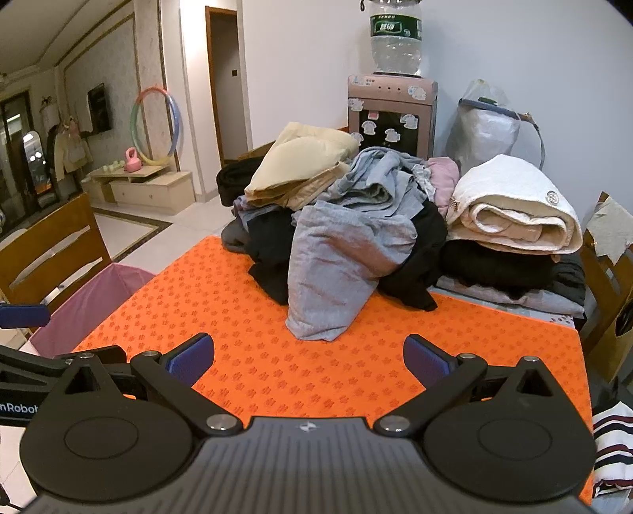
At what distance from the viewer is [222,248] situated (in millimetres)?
588

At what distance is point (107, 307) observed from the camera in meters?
0.765

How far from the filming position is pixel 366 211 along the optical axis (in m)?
0.431

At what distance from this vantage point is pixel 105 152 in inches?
119.74

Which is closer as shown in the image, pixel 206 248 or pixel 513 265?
pixel 513 265

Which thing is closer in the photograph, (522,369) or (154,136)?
(522,369)

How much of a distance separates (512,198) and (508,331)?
20.1 cm

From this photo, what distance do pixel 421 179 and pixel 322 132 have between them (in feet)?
0.627

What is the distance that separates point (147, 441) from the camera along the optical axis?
45 mm

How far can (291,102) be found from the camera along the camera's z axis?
1.096 meters

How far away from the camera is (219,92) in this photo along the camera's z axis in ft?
10.309

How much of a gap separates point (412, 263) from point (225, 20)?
157.83 inches

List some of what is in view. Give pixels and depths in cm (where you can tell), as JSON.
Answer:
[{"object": "water dispenser", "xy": [391, 106]}, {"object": "rolled white blanket", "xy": [510, 209], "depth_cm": 34.0}, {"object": "grey garment", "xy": [328, 272], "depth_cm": 38.2}]

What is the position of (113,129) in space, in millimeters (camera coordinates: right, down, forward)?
(-2441, -1709, 2752)

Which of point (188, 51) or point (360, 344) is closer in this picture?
point (360, 344)

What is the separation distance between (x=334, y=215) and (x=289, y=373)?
0.666ft

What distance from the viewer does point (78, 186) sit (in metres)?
3.435

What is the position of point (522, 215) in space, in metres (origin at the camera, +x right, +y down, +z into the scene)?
(0.295, -0.073, 0.330)
